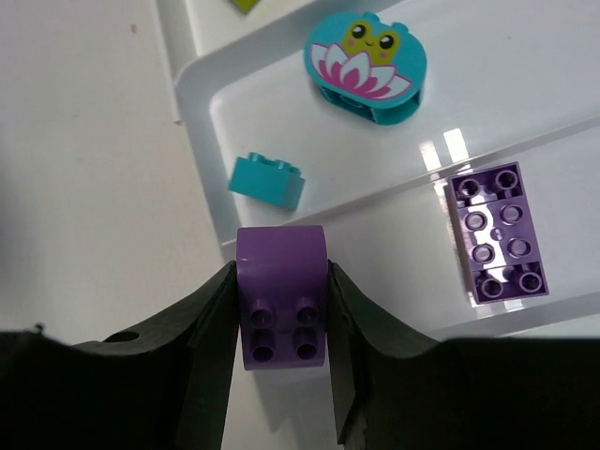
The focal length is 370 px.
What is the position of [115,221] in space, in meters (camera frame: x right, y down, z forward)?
(-0.136, -0.007, 0.269)

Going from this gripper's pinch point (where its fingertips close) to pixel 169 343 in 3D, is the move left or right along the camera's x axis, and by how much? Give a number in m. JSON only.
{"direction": "left", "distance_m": 0.019}

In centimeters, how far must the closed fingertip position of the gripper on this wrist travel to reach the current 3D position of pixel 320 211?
7.5

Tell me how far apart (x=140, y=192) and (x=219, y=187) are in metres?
0.078

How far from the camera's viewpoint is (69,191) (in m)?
0.282

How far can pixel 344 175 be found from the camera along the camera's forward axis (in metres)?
0.214

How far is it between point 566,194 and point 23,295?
0.383m

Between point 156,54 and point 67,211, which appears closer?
point 156,54

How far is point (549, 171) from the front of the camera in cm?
18.3

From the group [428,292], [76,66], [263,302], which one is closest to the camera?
[263,302]

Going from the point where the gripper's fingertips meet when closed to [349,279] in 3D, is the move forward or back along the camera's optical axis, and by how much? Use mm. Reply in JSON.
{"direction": "back", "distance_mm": 26}

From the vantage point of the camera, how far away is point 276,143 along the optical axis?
0.744ft

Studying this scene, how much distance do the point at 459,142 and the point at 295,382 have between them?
6.61 inches

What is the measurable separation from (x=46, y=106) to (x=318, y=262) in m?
0.288

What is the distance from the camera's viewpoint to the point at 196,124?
0.716 ft

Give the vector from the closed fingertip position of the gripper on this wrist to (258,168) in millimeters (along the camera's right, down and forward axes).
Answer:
(-16, -50, 47)

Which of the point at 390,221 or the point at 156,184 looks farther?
the point at 156,184

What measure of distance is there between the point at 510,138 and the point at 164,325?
7.38 inches

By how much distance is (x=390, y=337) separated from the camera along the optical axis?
0.076 m

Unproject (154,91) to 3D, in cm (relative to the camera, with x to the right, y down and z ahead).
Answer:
(-10.4, -9.9, 25.9)

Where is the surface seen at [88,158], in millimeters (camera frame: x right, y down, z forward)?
(-161, -55, 277)

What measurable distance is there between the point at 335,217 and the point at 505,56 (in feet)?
0.402

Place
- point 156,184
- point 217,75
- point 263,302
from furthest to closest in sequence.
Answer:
point 156,184 → point 217,75 → point 263,302

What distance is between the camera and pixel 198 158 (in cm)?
20.8

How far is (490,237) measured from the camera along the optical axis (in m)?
0.173

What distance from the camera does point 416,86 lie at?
0.172 m

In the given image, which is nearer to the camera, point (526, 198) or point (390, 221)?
point (526, 198)
